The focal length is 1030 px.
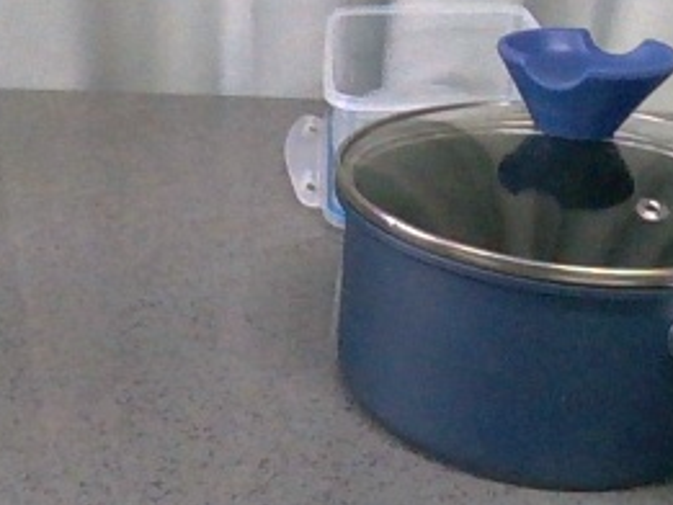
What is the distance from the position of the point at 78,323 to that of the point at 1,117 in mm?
316

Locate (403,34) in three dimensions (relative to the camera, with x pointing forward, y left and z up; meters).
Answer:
(0.745, -0.045, 0.150)

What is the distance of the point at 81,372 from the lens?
1.362 ft

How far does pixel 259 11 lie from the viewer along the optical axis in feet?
2.461

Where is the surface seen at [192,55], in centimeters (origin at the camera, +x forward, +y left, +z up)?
(77.7, 10.9, 14.6)

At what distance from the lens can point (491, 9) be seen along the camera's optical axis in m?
0.735

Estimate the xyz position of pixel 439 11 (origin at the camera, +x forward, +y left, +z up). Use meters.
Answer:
(0.735, -0.068, 0.163)

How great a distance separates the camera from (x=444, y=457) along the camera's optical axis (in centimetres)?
37.0

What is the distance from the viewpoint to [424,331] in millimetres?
356

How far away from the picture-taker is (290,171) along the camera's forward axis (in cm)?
63.6

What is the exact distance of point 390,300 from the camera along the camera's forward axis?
36.4cm

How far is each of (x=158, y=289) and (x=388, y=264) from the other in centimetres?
16.4

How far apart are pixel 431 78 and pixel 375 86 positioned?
40 millimetres

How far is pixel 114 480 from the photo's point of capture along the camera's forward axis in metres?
0.352

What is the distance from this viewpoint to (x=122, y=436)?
0.377m

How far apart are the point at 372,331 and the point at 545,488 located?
0.083m

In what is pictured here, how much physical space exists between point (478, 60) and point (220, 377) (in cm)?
40.4
